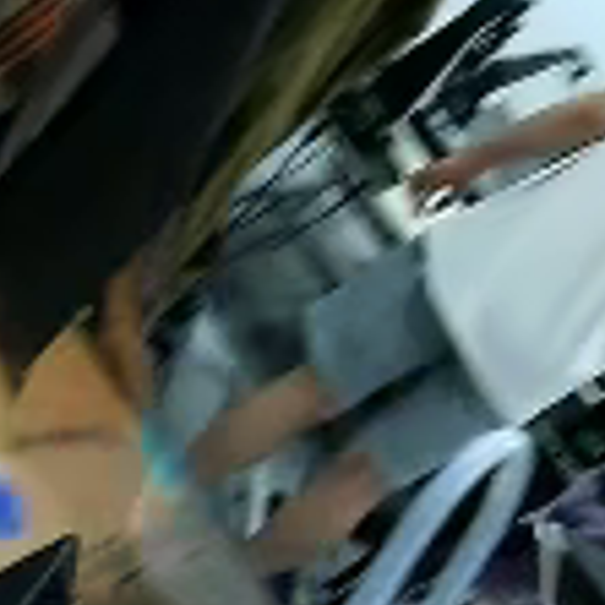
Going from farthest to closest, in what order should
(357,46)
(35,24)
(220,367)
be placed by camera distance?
1. (220,367)
2. (357,46)
3. (35,24)

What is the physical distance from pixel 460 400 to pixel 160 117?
0.839 metres

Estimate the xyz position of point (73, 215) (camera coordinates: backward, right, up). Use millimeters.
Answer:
(-1124, -196, 75)

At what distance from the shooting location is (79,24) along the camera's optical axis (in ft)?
3.432

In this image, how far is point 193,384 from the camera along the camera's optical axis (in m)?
2.556

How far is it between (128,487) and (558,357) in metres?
0.752

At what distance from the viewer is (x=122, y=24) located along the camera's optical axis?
3.520 ft

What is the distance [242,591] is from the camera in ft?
3.977

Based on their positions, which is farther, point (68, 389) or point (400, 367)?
point (400, 367)

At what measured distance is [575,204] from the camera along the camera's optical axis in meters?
1.716

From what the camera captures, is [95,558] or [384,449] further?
[384,449]

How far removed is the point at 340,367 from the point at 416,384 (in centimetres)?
11.4

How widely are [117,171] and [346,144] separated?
60.23 inches

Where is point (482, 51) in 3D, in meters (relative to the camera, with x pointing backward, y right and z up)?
(-2.835, 0.382, 0.533)

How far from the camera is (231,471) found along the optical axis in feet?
6.470

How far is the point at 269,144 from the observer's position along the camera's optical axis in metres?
1.230

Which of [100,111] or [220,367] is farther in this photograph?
[220,367]

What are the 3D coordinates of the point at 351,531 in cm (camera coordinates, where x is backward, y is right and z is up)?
(-185.2, 7.0, -32.6)

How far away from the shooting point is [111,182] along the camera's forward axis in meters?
1.107

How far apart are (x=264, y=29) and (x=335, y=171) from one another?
157.6 centimetres

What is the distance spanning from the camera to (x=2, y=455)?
1.060 m

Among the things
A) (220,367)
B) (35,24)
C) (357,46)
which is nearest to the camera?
(35,24)

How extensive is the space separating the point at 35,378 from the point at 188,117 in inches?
10.92
